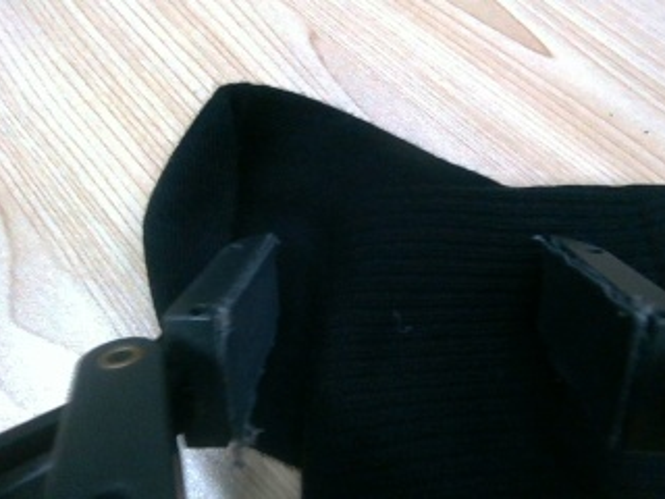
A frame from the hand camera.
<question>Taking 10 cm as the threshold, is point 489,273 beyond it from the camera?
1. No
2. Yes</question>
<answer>1</answer>
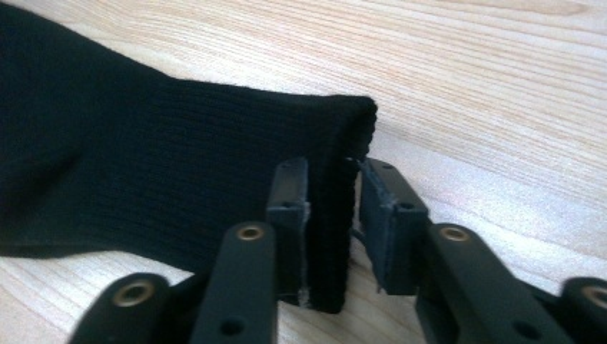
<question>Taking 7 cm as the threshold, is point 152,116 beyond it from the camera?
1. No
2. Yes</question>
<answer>2</answer>
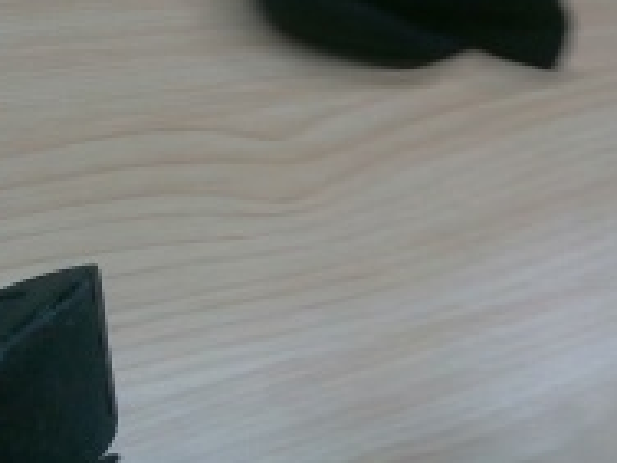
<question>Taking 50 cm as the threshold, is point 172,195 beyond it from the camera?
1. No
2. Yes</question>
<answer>1</answer>
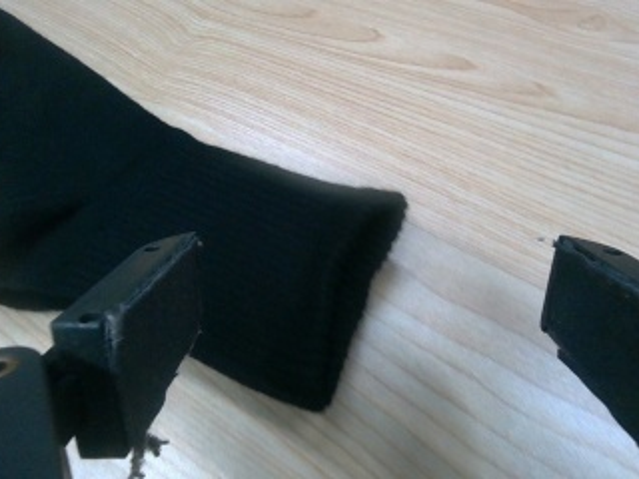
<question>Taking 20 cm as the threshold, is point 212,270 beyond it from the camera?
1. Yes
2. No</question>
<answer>2</answer>
